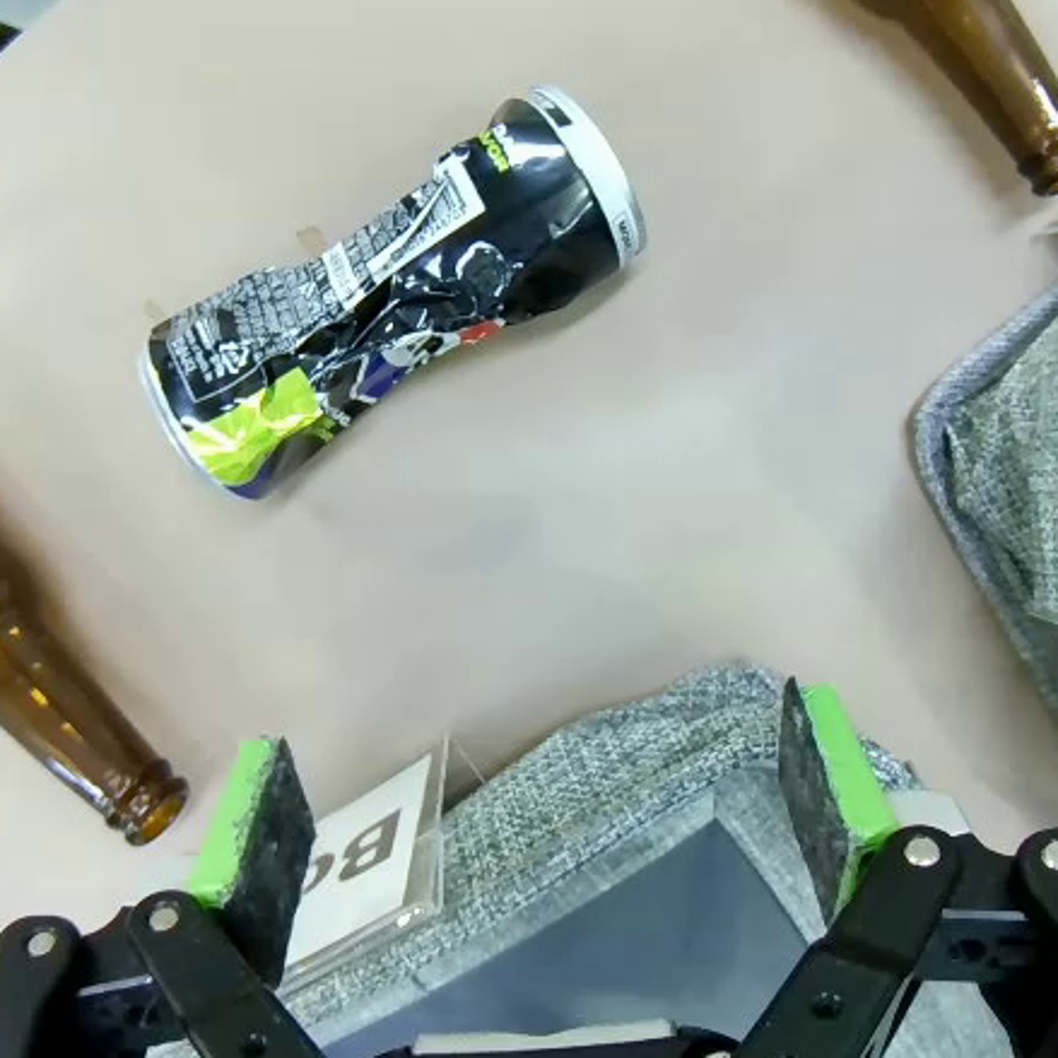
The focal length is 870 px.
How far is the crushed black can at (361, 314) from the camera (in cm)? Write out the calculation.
True span ≈ 13.0 cm
Edges: (171, 438), (613, 153)
Apparent span = √((613 − 171)² + (438 − 153)²) = 526 px
Distance from the camera = focal length × true span / apparent span = 870 × 13.0 / 526 = 21.5 cm
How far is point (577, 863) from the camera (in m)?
0.160
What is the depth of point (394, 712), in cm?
24.7
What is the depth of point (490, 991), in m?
0.229
